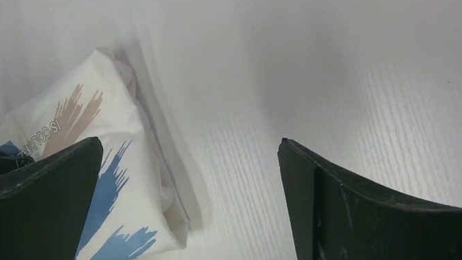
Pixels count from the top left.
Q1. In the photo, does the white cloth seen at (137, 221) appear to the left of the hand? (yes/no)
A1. yes

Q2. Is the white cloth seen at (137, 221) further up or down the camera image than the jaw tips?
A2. down

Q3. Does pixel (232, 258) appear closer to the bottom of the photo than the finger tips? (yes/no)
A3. yes

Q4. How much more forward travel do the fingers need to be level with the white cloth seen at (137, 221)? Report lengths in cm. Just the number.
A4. 1.1

